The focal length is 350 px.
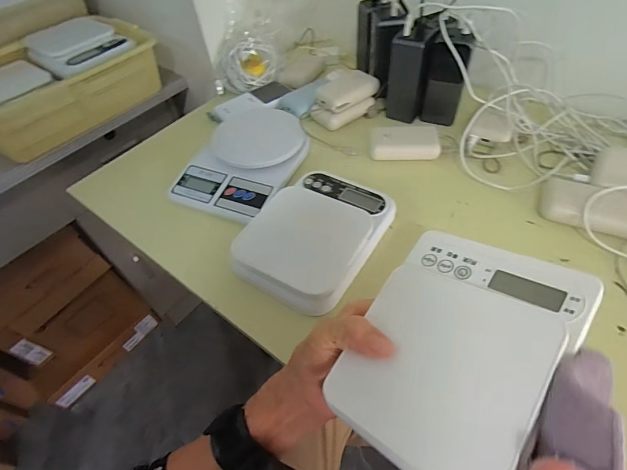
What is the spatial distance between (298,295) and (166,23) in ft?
2.24

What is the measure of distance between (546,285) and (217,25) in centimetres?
69.1

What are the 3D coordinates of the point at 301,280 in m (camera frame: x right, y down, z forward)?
(-0.013, 0.048, 0.371)

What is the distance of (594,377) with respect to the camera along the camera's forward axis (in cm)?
21.0

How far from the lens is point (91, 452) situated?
1013 mm

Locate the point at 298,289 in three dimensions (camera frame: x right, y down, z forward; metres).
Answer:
(-0.016, 0.056, 0.362)

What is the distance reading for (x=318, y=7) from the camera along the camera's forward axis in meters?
0.74

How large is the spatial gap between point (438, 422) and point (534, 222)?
0.32 meters

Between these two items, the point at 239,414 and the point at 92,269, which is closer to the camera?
the point at 239,414

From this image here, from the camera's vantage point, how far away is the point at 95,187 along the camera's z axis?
1.983 ft

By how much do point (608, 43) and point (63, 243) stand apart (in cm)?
113.2

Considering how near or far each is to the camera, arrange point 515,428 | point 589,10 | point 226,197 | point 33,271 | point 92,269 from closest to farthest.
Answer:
point 515,428, point 226,197, point 589,10, point 33,271, point 92,269

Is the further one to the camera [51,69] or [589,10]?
[51,69]

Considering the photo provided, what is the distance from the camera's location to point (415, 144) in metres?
0.53

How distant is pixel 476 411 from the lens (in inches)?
8.38

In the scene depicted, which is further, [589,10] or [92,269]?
[92,269]

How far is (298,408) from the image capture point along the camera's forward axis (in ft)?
0.96

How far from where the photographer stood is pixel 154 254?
79.5 cm

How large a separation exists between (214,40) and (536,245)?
0.65m

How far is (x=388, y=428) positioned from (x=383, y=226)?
25.7 cm

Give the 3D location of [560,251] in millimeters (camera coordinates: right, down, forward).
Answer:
(288, 20, 412)

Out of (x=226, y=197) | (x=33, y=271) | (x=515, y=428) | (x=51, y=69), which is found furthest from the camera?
(x=33, y=271)

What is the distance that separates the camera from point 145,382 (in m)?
1.15
